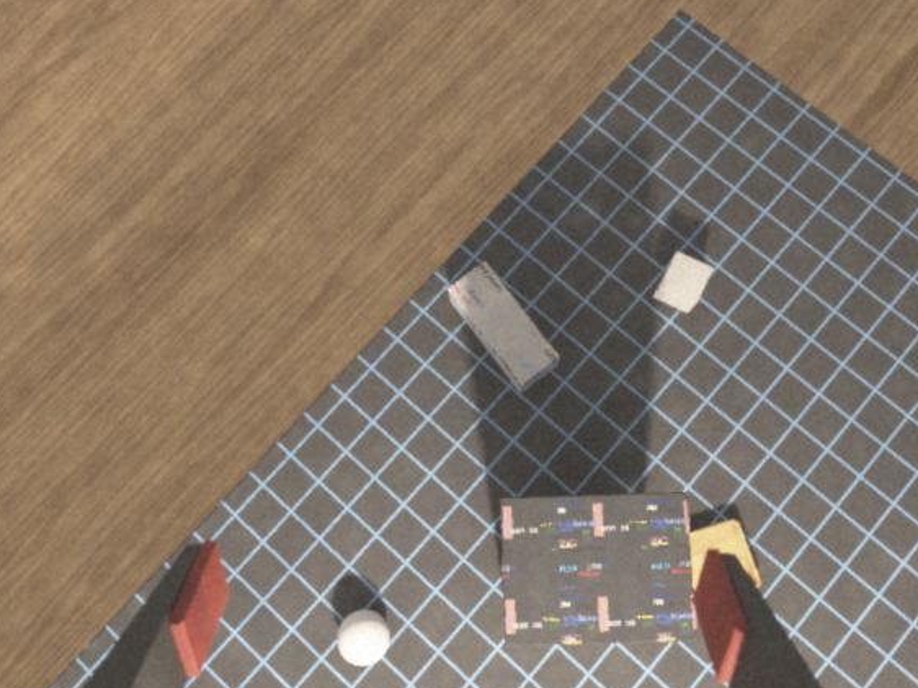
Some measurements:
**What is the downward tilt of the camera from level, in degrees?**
76

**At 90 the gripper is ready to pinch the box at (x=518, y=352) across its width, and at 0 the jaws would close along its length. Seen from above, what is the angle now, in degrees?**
52

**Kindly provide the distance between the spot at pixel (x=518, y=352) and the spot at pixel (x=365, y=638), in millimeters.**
247

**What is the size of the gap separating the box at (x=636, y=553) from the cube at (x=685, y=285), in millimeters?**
166

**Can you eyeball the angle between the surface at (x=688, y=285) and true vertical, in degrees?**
89

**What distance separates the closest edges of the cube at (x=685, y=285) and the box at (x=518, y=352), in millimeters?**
104

